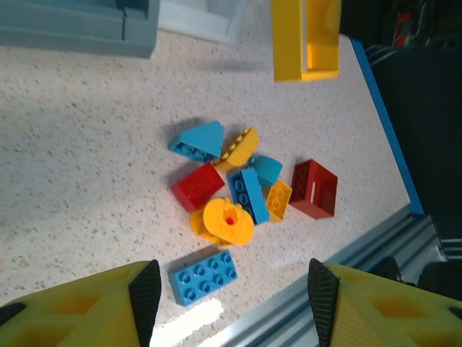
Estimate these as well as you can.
Q1. To set a cup at the far right of the pair in the image, next to which object should it go, the blue brick @ (209, 275) or the red lego @ (312, 205)?
A1. The red lego

Q2. Which direction should the red lego @ (312, 205) be nudged, left or right, to bring it sideways toward the blue brick @ (209, 275) in the picture?
A2. Left

Q3. Scanning the photo from top to bottom, do you reach the red lego @ (312, 205) after the blue brick @ (209, 275)?
A3. No

Q4. If this photo were printed on thin paper and viewed from the back against a light, which side would the grey bin @ (99, 27) be on, right or left?
A4. Right

